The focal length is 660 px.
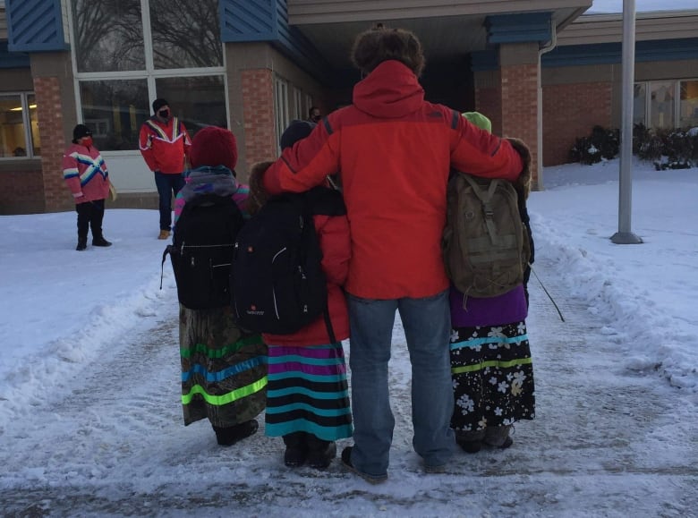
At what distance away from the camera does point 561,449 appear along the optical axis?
9.87 ft

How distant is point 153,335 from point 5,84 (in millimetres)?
12181

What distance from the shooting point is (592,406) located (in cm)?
348

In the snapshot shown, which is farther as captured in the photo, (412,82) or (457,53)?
(457,53)

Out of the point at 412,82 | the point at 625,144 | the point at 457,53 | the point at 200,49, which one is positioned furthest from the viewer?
the point at 457,53

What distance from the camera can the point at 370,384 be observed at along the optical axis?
9.18 ft

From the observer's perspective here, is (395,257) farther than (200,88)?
No

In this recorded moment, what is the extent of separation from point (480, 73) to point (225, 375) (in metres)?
15.0

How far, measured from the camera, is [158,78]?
40.2ft

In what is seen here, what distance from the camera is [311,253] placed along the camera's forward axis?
271cm

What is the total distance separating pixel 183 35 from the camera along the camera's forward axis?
40.1 ft

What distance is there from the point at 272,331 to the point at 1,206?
14.3m

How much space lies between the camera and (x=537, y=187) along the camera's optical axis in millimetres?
13945

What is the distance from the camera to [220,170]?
316 cm

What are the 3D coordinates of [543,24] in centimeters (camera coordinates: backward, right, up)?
(-1268, 373, 449)

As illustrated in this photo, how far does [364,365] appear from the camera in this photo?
2.80 meters

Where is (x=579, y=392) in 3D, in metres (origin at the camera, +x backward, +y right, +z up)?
(-3.69, 1.28, -0.74)

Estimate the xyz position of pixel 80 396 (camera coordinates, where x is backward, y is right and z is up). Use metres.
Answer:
(-3.94, -1.60, -0.82)

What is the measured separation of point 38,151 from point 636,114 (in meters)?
15.6

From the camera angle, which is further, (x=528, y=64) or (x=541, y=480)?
(x=528, y=64)

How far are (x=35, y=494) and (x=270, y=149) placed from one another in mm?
9630

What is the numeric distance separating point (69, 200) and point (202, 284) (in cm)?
1053

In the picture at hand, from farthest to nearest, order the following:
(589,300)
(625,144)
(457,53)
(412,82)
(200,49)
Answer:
(457,53)
(200,49)
(625,144)
(589,300)
(412,82)
